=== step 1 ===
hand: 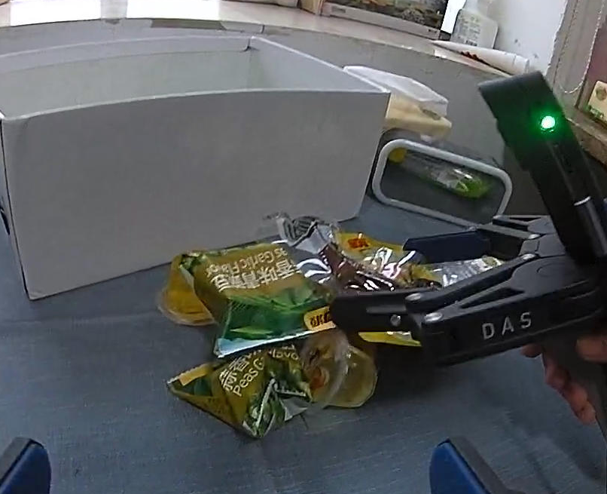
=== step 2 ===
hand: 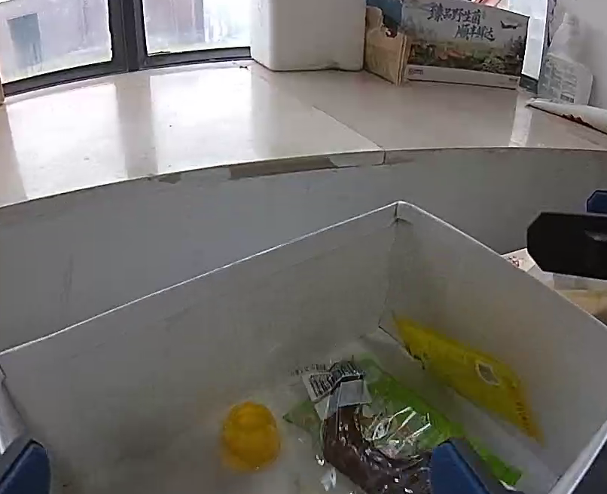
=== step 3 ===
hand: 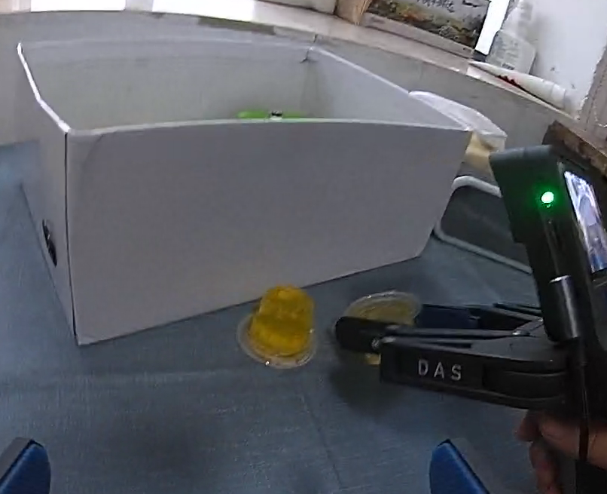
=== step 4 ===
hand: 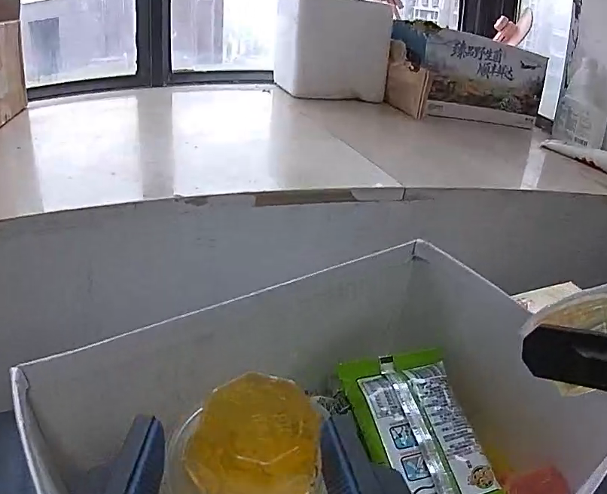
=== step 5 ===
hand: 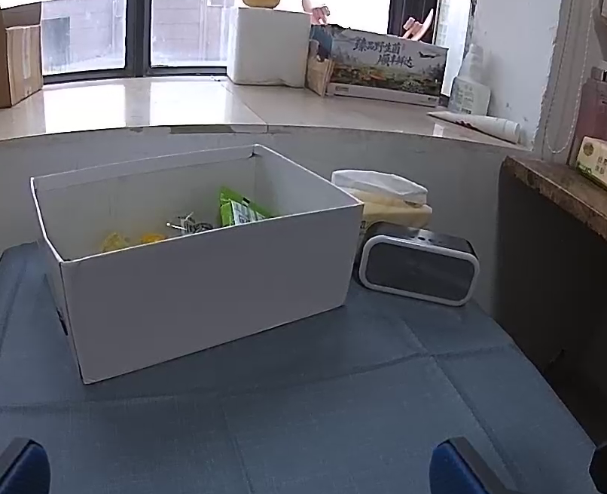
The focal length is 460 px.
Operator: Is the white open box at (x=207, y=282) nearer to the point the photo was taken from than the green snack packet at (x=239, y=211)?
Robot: Yes
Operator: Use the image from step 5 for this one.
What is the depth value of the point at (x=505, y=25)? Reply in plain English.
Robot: The camera is 86.7 cm from the point at (x=505, y=25).
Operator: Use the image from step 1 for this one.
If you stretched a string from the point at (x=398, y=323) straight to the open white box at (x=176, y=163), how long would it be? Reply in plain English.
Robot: Roughly 16.3 cm in a straight line.
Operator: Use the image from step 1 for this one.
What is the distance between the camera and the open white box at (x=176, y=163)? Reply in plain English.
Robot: Estimated at 27.3 cm.
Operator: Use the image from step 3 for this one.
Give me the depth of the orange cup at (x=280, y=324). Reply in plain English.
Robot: 24.7 cm from the camera.
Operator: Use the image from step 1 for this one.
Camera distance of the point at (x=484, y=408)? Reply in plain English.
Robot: About 26.1 cm from the camera.
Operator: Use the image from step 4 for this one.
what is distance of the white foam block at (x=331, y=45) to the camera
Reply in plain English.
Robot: 70.3 cm from the camera.
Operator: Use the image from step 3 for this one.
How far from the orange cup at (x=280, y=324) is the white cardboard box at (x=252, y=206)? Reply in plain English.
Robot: approx 6.4 cm
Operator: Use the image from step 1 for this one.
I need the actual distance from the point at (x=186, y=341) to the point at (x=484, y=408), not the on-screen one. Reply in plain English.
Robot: About 18.8 cm, straight-line.
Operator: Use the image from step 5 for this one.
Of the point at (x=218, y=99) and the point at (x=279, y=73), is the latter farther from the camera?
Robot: Yes
